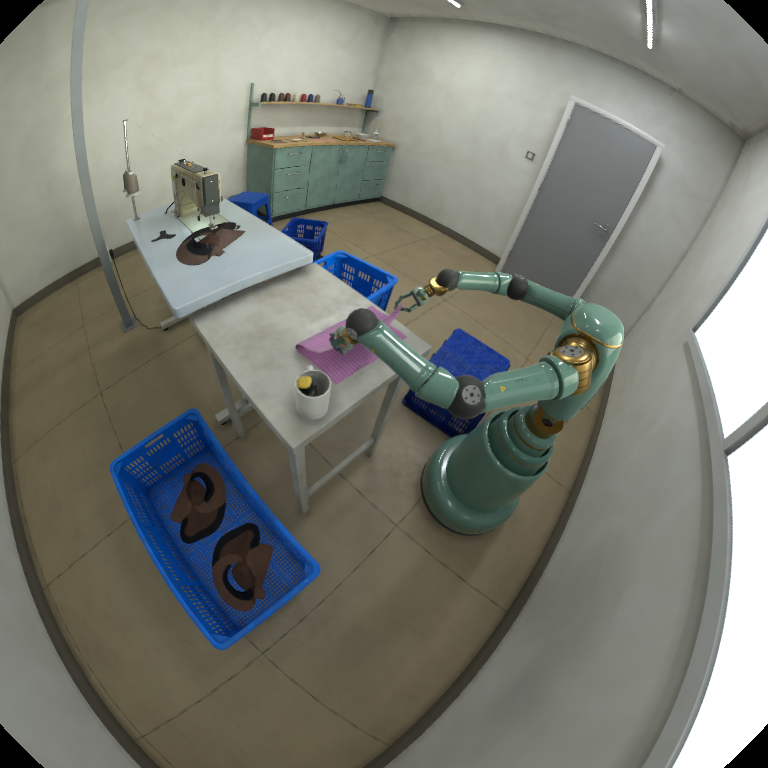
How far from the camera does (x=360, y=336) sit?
588mm

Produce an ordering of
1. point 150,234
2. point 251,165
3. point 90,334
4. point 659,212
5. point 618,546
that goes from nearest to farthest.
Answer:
1. point 618,546
2. point 150,234
3. point 90,334
4. point 659,212
5. point 251,165

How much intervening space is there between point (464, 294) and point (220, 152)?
281.2 cm

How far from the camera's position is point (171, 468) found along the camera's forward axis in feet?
3.803

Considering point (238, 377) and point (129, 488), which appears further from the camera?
point (129, 488)

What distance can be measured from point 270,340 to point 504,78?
3.383 metres

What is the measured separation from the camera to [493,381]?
0.570 meters

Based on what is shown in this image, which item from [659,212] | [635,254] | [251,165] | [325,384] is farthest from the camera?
[251,165]

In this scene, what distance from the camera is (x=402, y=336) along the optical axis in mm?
959

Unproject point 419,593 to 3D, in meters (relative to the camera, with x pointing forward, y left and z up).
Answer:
(1.072, -0.147, -0.868)

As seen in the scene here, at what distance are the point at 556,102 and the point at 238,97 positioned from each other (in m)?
2.995

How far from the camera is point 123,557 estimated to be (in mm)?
839

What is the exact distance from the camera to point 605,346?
0.595m

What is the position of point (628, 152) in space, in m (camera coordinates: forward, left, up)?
(1.456, -2.022, 1.915)

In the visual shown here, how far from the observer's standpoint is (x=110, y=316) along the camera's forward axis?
160.3 cm

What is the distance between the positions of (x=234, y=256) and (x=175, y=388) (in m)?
0.887

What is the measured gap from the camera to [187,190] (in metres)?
0.962

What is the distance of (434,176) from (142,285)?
3209 mm

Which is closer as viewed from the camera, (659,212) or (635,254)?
(659,212)

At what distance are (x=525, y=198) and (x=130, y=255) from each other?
3.933 m

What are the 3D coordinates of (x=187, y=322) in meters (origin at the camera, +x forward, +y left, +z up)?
(1.717, 1.287, 0.403)

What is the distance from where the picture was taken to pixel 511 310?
8.392 feet
